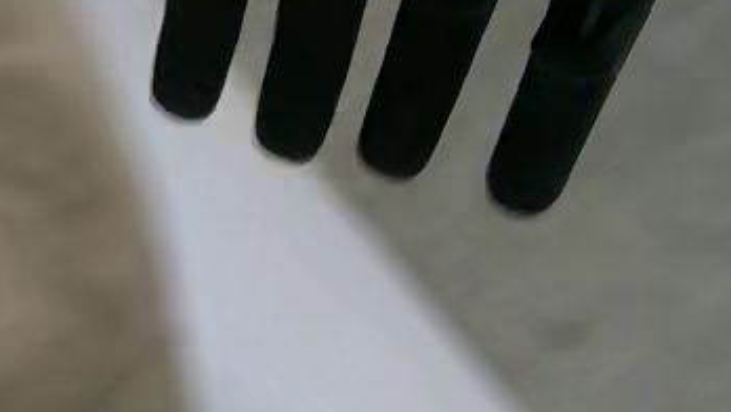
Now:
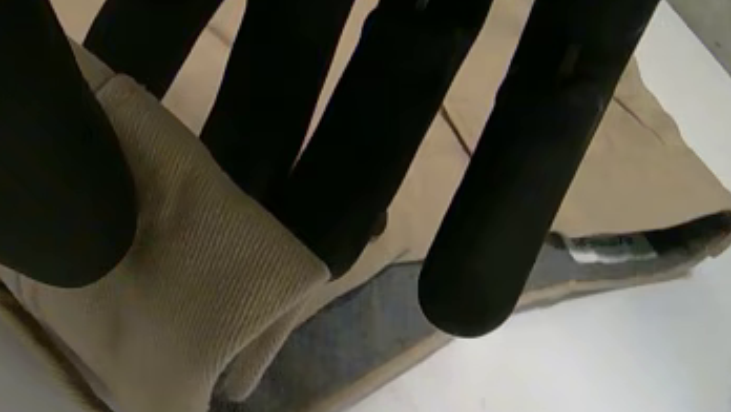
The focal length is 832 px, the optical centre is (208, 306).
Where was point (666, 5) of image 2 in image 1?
[453, 342]
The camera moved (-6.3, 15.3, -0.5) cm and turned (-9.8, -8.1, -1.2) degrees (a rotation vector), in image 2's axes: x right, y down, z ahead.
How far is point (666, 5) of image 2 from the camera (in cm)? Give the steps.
In image 1: (453, 342)
Lens distortion: small
Corrected for the turn = (453, 342) rotated by (9.8, 8.1, 1.2) degrees = (590, 204)
Parallax in y = 204 - 5 = 199 px
Pixels from centre = 204 - 306 = -102 px
Depth = (focal length * move down - pixels from centre * move ahead) / parallax = (832 * 15.3 - (-102) * (-0.5)) / 199 = (12729.6 - 51) / 199 = 12678.6 / 199 = 63.7 cm
